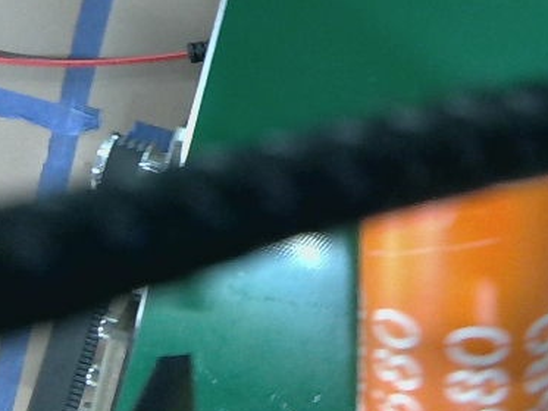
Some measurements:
Q: For alignment with the orange cylinder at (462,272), what lateral step should the arm take?
A: right 0.5 inches
Q: Camera frame question: should the TCP go up or down to point at the orange cylinder?
A: up
